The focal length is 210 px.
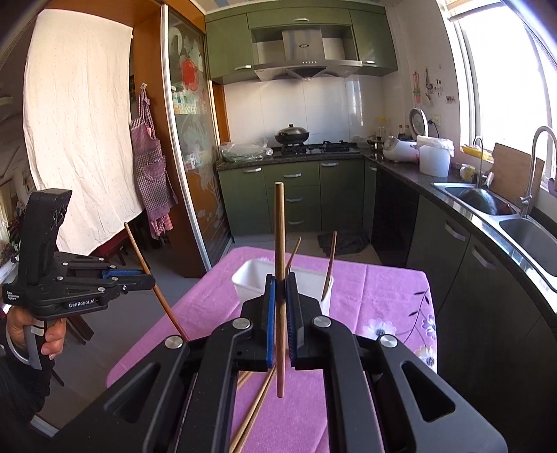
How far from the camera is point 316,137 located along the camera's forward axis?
2.080 meters

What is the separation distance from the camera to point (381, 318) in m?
0.377

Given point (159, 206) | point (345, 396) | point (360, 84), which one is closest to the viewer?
point (345, 396)

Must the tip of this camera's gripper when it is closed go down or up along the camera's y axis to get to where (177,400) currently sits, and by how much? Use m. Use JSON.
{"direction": "down", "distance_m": 0.020}

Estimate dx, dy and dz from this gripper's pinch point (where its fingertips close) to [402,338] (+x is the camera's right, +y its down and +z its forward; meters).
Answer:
(0.241, 0.173, 0.192)

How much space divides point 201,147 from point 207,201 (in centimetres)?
43.7

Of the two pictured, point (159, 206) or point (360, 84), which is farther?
point (360, 84)

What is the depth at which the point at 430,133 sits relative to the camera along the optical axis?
1.236m

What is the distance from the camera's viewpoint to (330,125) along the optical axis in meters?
2.011

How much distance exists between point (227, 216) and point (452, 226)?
1787 mm

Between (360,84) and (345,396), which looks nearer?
(345,396)

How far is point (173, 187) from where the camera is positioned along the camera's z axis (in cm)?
131.6

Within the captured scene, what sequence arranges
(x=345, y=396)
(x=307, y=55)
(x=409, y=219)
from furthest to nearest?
(x=307, y=55)
(x=409, y=219)
(x=345, y=396)

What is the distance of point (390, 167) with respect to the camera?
119.0 centimetres

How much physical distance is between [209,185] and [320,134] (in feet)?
4.118

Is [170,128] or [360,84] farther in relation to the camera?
[360,84]

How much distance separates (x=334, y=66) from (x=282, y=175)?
1.118 metres

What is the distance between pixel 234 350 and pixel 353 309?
409 millimetres

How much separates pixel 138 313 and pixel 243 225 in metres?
1.253

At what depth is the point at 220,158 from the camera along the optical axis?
188.7 centimetres

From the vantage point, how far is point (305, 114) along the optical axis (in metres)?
1.977

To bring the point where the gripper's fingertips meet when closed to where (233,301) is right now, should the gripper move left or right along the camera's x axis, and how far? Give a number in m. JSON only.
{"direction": "left", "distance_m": 0.103}

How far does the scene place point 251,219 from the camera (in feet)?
6.568

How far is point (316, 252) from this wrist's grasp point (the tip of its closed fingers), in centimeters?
178.9

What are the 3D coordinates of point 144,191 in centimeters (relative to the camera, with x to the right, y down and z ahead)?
(-85.3, -25.0, 118.1)

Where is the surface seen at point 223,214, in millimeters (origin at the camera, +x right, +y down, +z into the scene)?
(-497, -141, 1965)

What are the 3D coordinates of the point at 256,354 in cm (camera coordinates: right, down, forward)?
(-0.7, 4.5, 6.8)
